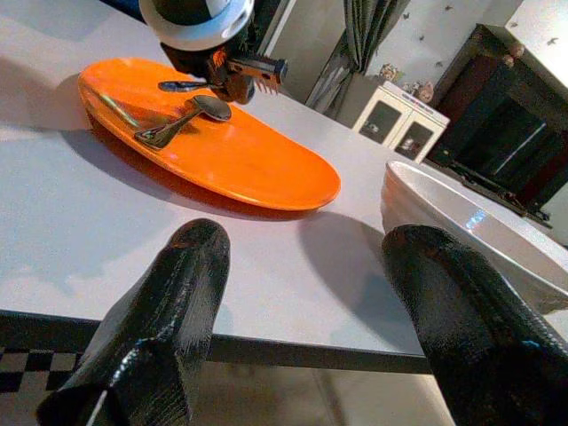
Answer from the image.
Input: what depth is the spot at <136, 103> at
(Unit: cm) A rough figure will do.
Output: 28
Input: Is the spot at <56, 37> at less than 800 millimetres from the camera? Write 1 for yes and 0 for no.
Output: 1
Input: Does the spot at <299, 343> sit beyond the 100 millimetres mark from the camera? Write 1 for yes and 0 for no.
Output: 1
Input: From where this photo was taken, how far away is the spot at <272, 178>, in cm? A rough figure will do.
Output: 30
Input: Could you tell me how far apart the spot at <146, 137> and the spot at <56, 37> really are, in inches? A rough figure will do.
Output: 8
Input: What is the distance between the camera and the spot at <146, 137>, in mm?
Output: 225
